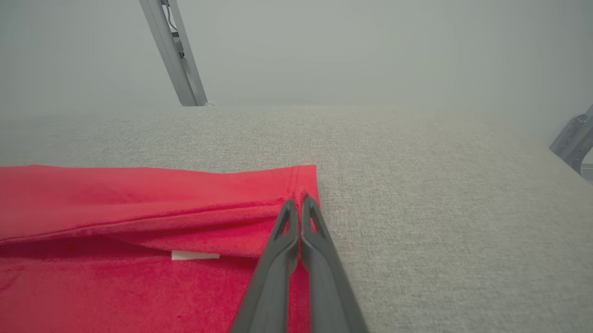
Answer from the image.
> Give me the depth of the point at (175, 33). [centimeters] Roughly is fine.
About 50 centimeters from the camera.
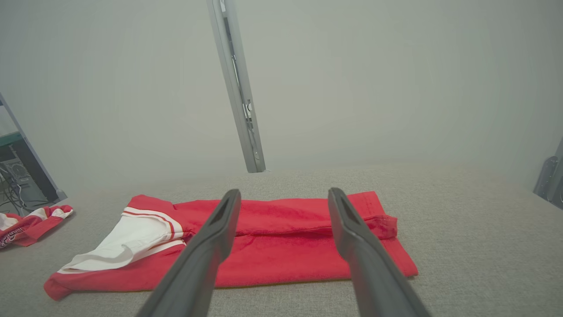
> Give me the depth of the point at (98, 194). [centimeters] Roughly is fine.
About 53 centimeters from the camera.
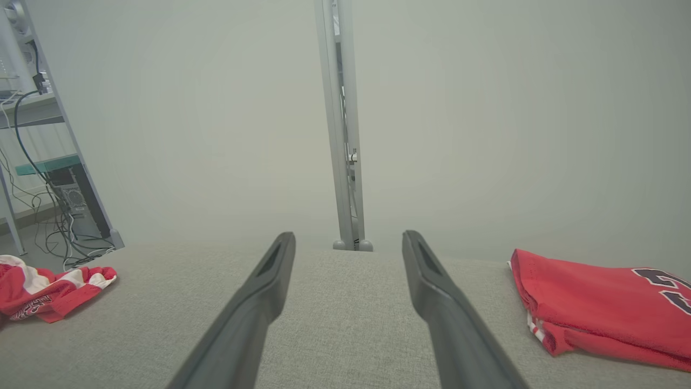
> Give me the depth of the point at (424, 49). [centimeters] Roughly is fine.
About 55 centimeters from the camera.
